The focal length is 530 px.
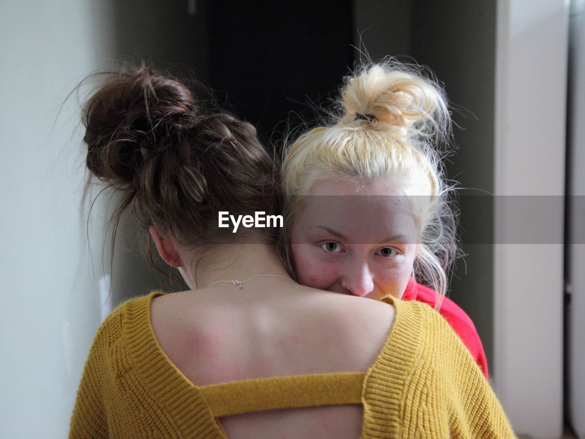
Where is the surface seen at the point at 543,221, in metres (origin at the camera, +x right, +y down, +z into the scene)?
(0.56, 0.00, 1.16)

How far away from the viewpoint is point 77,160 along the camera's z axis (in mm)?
1075

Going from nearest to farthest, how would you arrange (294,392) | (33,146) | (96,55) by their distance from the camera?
(294,392) → (33,146) → (96,55)

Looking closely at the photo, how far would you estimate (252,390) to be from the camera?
558 mm

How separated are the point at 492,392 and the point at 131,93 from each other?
2.20 feet

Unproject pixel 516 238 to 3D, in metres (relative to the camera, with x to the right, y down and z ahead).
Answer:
(0.50, 0.04, 1.17)

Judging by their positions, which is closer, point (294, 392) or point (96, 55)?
point (294, 392)

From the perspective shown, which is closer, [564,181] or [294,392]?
[294,392]

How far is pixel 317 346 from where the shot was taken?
582mm

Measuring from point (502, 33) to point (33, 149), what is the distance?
969 millimetres

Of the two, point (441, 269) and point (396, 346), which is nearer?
point (396, 346)

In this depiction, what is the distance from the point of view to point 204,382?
0.58 m

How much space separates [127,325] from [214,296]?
0.11 meters

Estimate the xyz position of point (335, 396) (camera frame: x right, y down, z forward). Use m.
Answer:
(0.04, 0.19, 0.55)

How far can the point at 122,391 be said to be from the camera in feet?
1.99

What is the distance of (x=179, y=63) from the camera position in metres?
1.27

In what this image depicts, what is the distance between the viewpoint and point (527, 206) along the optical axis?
1160 millimetres

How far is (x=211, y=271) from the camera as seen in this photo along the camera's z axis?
28.9 inches

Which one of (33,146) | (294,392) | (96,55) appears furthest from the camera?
(96,55)

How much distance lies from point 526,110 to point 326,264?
0.64m

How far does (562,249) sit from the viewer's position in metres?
1.18

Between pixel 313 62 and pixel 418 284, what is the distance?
57cm

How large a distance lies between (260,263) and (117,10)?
794mm
